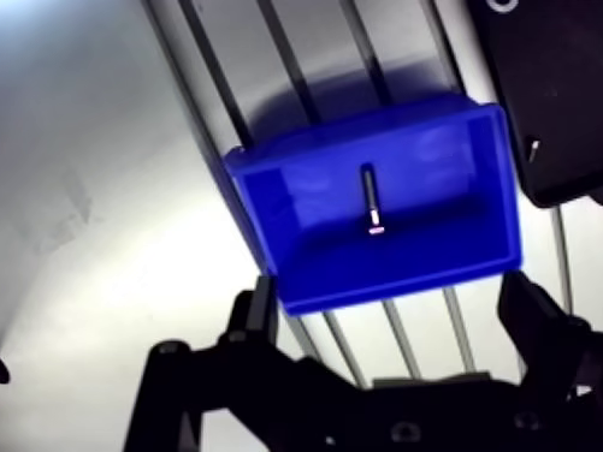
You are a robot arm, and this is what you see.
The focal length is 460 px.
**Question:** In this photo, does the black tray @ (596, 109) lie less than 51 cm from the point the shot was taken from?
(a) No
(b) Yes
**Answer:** b

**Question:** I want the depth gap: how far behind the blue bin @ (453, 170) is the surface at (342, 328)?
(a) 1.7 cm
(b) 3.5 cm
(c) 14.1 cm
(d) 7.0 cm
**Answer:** d

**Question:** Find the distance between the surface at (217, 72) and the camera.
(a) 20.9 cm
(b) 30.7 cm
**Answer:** b

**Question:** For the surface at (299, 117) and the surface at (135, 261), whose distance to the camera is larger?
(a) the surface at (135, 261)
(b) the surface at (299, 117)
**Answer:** a

